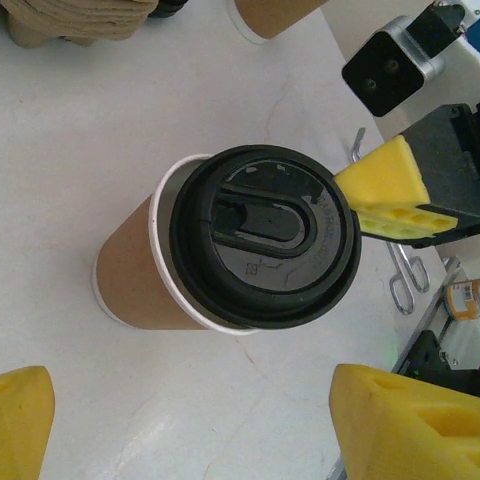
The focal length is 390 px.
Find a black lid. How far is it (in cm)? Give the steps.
Pixel: (267, 240)
Endpoints: (170, 237), (360, 237)
Apparent span = 360 - 170 = 190 px
Physical span: about 8.7 cm
Distance = focal length * physical span / apparent span = 390 * 8.7 / 190 = 17.9 cm
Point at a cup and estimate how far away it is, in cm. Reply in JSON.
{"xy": [260, 20], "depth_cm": 40.3}
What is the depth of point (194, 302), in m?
0.16
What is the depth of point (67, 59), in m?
0.27
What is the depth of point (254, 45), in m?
0.43
